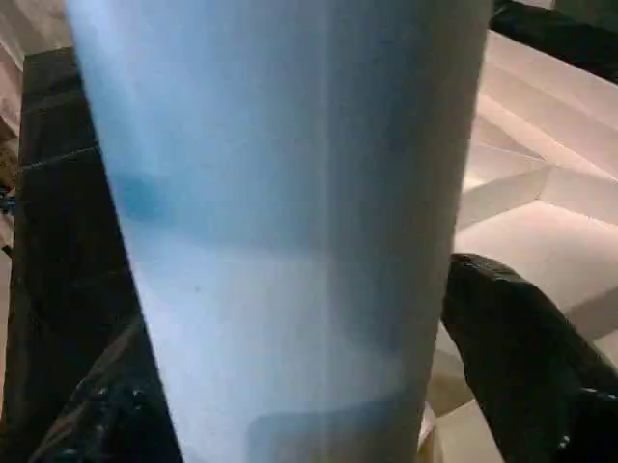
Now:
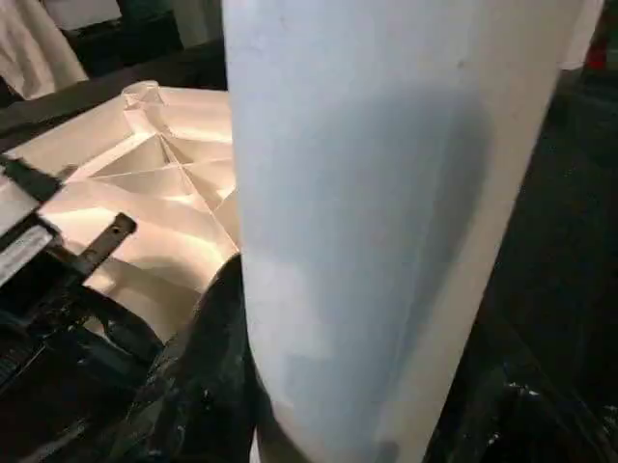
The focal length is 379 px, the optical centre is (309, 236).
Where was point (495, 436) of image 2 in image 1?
moved
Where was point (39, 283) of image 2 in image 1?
out of view
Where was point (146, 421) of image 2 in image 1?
on the gripper
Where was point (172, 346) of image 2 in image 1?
on the gripper
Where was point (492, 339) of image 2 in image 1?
on the gripper
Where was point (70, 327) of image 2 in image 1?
out of view
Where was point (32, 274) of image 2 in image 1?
out of view
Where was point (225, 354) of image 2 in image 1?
on the gripper
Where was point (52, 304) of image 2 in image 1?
out of view
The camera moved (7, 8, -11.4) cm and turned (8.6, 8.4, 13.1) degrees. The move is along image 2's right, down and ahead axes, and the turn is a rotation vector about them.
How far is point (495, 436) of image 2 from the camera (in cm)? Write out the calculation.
In image 1: it moved, so can't triangulate
Depth by eye ≈ 6.2 cm
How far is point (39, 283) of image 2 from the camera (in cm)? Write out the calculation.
In image 1: out of view, so can't triangulate
Depth by eye ≈ 18.3 cm
